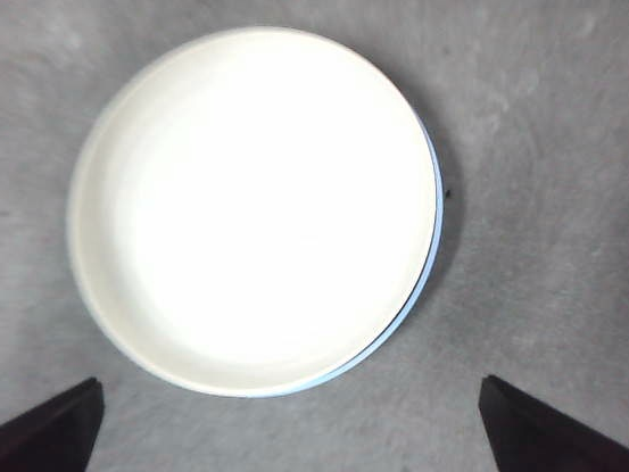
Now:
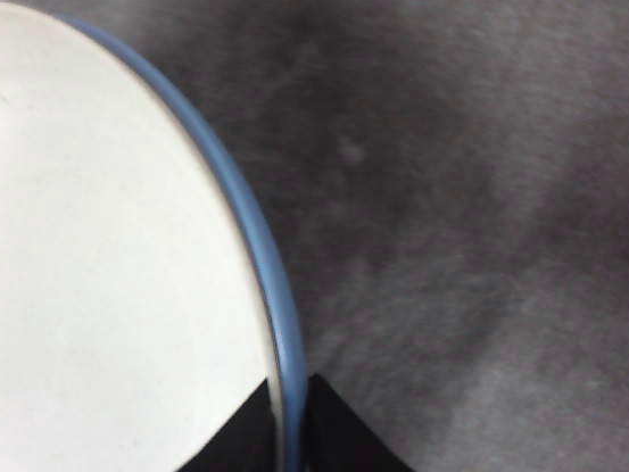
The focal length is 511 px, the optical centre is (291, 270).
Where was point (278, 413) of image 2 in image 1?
on the gripper
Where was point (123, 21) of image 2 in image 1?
out of view
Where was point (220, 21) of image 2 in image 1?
out of view
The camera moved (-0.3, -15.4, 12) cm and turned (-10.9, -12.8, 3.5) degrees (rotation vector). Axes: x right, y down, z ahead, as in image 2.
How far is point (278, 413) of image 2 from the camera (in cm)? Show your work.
In image 1: it moves with the camera, so can't triangulate
Depth by eye: about 10.3 cm
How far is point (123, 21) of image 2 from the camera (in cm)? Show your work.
In image 1: out of view, so can't triangulate
Depth by eye: about 23.3 cm
